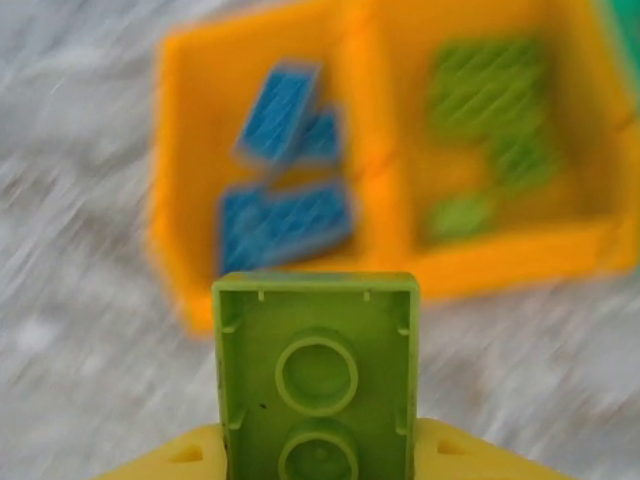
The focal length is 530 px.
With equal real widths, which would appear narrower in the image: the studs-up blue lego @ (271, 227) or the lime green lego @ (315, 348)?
the studs-up blue lego
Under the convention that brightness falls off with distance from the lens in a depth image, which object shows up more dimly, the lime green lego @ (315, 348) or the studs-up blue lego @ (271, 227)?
the studs-up blue lego
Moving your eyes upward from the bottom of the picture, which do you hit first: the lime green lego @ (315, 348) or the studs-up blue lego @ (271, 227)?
the lime green lego
